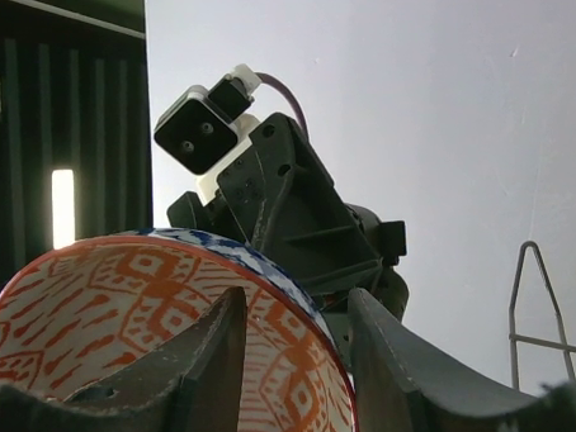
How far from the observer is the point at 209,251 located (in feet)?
0.479

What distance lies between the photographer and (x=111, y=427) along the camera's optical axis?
0.148 ft

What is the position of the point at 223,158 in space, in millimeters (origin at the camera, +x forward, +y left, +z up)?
(318, 40, 36)

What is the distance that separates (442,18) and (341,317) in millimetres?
580

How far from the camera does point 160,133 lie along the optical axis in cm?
30.9

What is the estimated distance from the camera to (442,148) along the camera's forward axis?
0.782 metres

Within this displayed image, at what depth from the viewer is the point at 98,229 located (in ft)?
7.794

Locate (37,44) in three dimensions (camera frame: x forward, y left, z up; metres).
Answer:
(1.939, 0.962, 0.657)

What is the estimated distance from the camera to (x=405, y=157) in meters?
0.807

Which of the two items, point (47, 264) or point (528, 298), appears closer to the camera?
point (47, 264)

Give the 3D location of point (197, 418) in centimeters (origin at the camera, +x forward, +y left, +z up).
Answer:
(7.9, 1.4, -3.3)

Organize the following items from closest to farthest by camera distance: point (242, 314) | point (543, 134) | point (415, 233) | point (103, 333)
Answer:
point (242, 314), point (103, 333), point (543, 134), point (415, 233)

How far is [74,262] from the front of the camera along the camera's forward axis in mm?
157

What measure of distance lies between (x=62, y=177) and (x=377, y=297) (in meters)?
2.050

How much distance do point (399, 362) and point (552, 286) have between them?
0.777m

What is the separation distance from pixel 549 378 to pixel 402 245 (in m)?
0.581

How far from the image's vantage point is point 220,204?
0.986 feet

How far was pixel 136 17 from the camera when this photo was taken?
2.104 metres

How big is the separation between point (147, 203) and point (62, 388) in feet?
8.365

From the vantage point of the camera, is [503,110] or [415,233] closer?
[503,110]

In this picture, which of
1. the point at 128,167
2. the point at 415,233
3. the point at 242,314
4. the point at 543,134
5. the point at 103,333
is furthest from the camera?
the point at 128,167

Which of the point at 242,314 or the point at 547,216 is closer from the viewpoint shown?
the point at 242,314

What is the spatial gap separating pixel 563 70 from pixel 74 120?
6.442 ft
